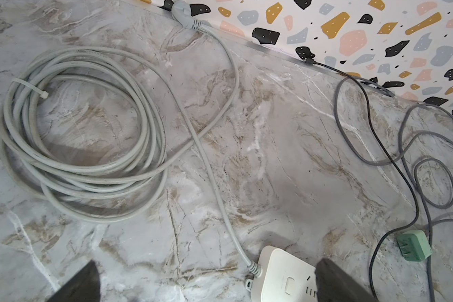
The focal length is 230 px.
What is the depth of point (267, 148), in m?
0.40
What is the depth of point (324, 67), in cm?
52.2
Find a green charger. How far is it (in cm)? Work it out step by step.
Pixel: (411, 240)
Edges: (400, 251), (427, 240)
Span in the image = √((427 − 400)² + (251 − 240)²) = 29 px
True span ≈ 4.9 cm
Depth = focal length × true span / span in the image = 230 × 4.9 / 29 = 38.9 cm
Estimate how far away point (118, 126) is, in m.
0.33
